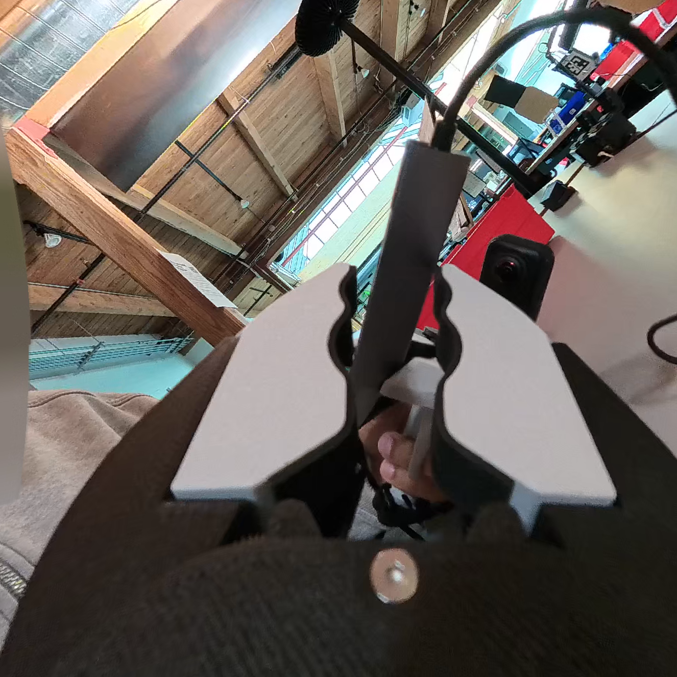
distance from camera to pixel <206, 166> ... 462.3 centimetres
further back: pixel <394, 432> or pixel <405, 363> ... Pixel <394, 432>
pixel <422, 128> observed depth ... 140.8 centimetres
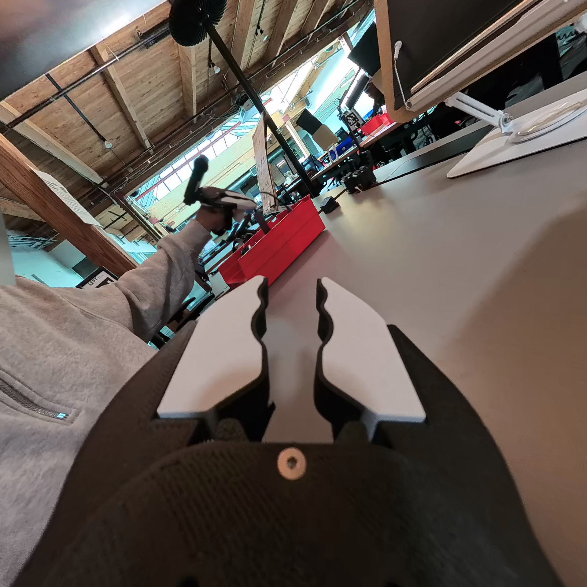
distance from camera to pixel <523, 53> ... 136.6 centimetres
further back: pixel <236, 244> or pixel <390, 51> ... Pixel <236, 244>
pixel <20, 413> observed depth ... 20.6 centimetres
